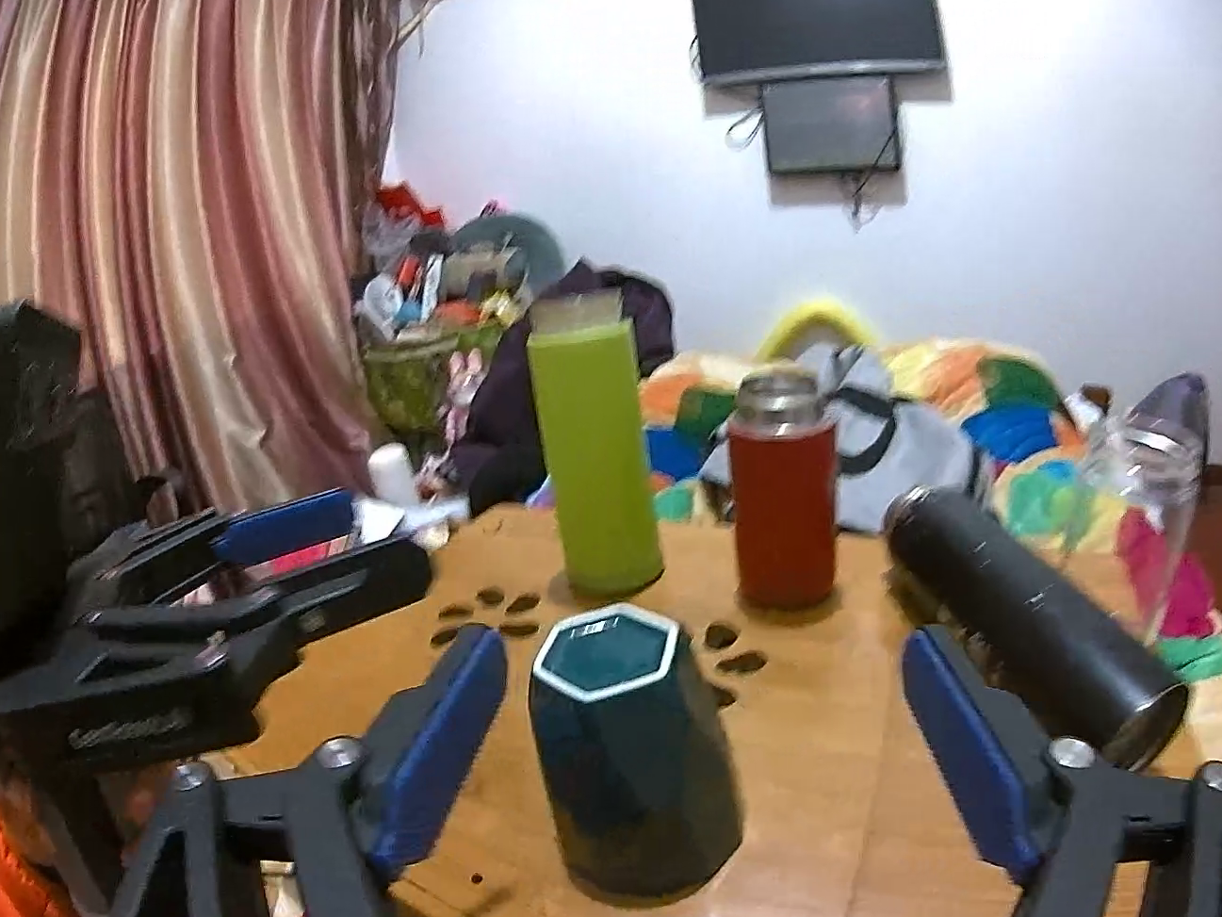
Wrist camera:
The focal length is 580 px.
For a time-of-flight sensor at the lens, would the black flask @ (1034, 612) or the red flask @ (784, 508) return its echo later? Answer the red flask @ (784, 508) or the black flask @ (1034, 612). the red flask
If the black flask @ (1034, 612) and the dark teal cup traded places, would the dark teal cup then be on the right or left of the black flask @ (1034, 612) in the photo? right
If a detector's box for the black flask @ (1034, 612) landed squarely on the red flask @ (784, 508), is the box displaced to the left or right of where it belongs? left
A person faces the camera. To push the red flask @ (784, 508) toward the green bottle @ (595, 461), which way should they slide it, their right or left? right
Stretching a string straight from the camera to each, which of the dark teal cup or the green bottle @ (595, 461) needs more string? the green bottle
